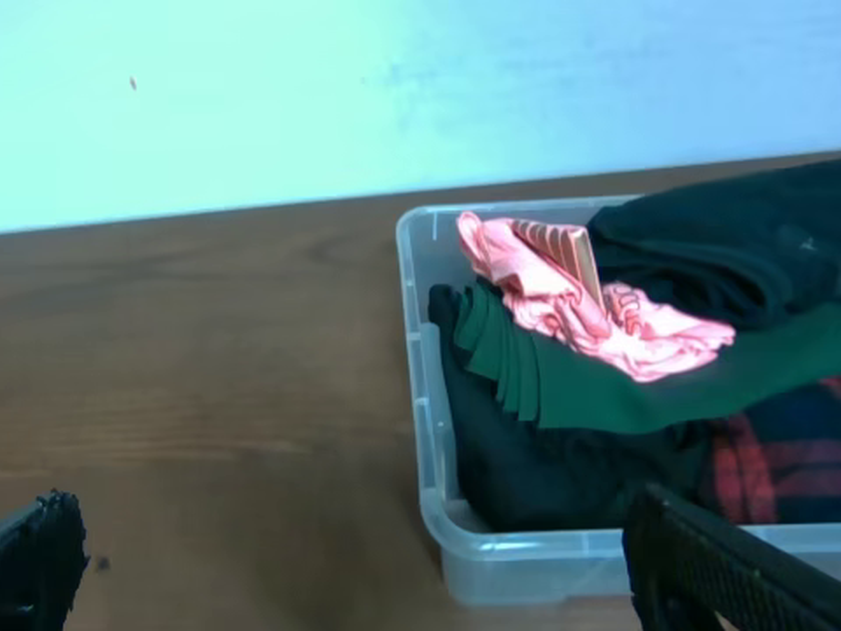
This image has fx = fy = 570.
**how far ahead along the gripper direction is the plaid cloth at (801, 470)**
about 15.3 centimeters

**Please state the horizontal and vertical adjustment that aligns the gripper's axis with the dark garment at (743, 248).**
right 23.8 centimeters / down 3.8 centimeters

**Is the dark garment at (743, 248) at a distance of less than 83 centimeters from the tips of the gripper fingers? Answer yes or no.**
yes

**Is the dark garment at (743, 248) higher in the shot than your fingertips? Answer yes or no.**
yes

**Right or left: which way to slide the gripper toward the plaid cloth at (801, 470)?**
right

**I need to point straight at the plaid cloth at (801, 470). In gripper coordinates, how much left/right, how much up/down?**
right 23.5 centimeters / down 12.4 centimeters

